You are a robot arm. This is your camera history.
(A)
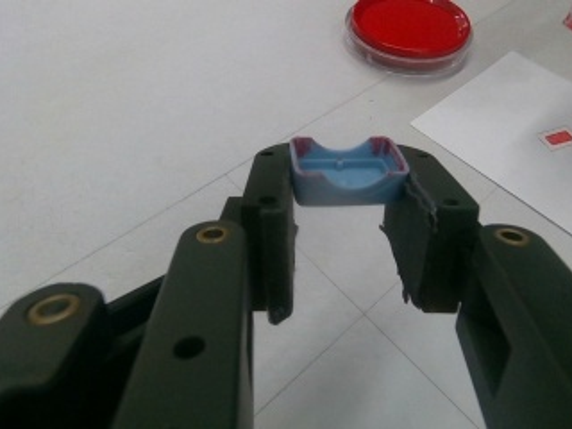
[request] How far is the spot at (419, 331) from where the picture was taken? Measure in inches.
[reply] 5.6
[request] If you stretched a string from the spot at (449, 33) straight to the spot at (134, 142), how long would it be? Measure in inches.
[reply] 7.8
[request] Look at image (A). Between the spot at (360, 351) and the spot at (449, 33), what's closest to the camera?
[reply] spot at (360, 351)
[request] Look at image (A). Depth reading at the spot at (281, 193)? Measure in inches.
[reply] 3.2
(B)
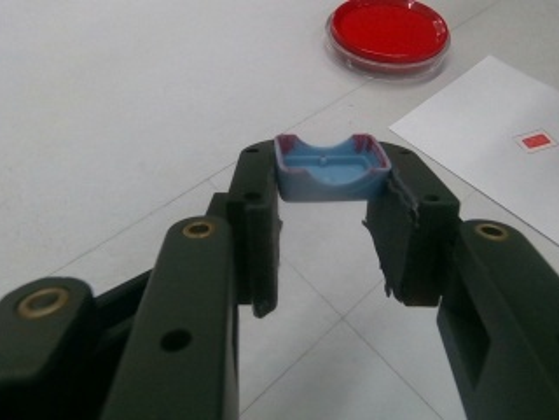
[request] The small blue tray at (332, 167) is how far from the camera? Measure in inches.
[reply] 3.3
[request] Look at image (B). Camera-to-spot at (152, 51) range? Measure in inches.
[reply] 9.8
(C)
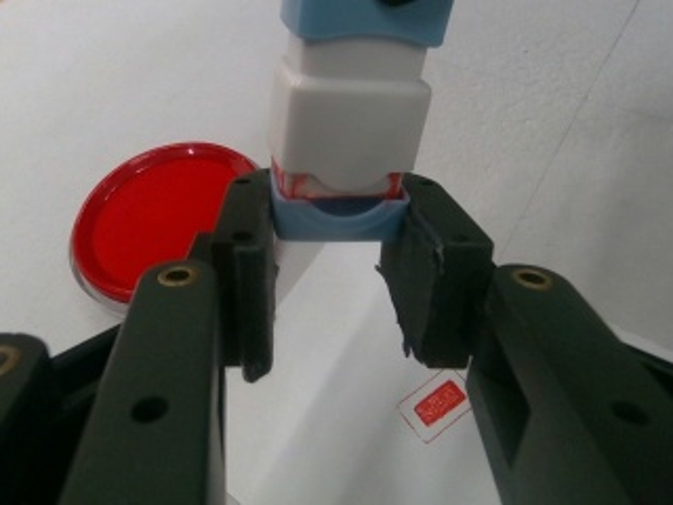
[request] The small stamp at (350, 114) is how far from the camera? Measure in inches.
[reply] 3.4
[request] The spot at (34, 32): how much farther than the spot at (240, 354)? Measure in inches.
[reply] 8.1
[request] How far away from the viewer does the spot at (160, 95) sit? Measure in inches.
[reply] 9.3
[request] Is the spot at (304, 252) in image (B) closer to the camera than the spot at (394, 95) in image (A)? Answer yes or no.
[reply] Yes
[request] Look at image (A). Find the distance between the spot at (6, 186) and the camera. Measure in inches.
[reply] 7.3
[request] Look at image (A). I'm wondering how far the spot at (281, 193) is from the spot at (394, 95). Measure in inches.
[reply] 6.5
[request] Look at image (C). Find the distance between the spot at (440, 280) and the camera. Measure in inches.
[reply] 3.2
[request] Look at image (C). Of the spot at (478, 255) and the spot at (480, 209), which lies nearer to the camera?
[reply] spot at (478, 255)
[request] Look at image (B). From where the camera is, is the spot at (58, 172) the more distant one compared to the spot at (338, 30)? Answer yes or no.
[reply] No
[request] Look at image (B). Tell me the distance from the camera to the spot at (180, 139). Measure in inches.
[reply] 8.0
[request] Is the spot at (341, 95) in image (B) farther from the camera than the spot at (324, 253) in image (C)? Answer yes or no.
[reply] Yes
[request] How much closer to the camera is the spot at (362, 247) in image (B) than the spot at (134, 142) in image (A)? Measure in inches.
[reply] 1.5
